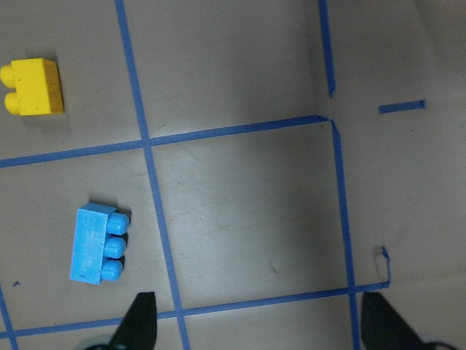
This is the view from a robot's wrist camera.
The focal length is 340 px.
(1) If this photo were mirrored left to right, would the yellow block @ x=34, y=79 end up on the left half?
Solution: No
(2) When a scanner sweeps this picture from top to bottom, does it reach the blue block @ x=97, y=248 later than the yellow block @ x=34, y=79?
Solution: Yes
